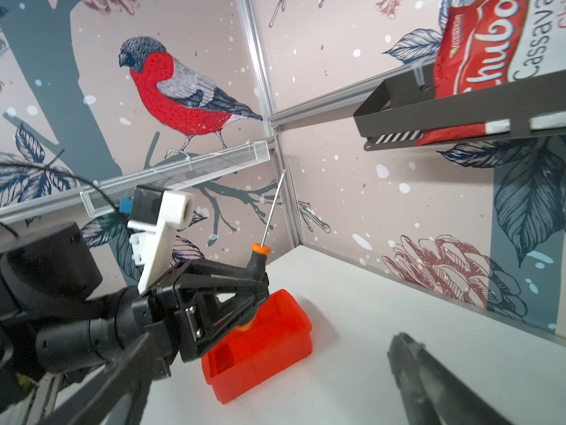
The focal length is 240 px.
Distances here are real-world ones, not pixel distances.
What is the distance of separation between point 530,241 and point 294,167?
1.883 feet

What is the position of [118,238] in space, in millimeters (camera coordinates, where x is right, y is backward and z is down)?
(-417, -586, 60)

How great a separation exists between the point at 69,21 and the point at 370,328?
0.864m

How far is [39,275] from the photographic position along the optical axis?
0.182m

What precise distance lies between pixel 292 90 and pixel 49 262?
661mm

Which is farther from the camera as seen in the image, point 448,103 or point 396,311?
point 396,311

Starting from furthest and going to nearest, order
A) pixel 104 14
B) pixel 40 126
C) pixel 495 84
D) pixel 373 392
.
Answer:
pixel 104 14 → pixel 40 126 → pixel 373 392 → pixel 495 84

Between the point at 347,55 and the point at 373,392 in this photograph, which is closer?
the point at 373,392

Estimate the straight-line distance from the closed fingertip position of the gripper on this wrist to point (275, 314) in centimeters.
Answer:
47.8

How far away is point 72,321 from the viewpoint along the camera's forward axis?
208 mm

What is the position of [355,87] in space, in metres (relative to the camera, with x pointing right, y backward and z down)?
(0.151, -0.504, -0.247)

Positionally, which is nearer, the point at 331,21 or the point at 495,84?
the point at 495,84

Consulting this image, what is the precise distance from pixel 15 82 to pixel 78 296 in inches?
21.19

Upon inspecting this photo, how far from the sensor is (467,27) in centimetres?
30.6

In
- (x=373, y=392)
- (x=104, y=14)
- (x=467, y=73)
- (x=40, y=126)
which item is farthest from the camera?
(x=104, y=14)

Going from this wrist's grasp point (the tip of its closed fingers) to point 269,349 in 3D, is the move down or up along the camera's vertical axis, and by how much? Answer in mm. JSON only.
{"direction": "down", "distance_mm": 167}

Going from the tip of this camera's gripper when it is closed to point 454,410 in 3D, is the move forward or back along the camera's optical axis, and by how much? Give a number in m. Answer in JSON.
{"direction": "back", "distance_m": 0.030}

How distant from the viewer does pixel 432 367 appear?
7.6 cm

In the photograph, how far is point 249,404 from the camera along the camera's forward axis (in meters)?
0.393

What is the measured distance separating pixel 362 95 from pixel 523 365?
496 millimetres

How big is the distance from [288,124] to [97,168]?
526mm

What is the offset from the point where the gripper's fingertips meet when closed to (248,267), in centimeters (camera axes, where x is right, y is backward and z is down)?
(-3.0, -14.0, 0.2)

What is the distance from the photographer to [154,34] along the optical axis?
1.894 feet

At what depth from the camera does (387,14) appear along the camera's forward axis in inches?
17.79

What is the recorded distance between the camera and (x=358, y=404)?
36.0 centimetres

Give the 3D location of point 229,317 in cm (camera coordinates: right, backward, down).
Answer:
(-5.0, -22.3, 9.2)

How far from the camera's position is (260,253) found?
232mm
